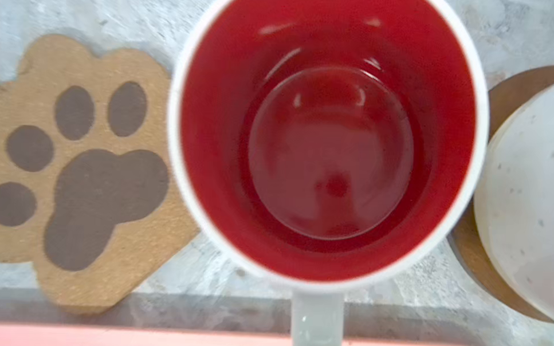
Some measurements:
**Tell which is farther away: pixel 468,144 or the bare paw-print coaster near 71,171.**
The bare paw-print coaster near 71,171 sits farther back.

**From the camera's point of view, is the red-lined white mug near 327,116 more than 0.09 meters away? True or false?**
true

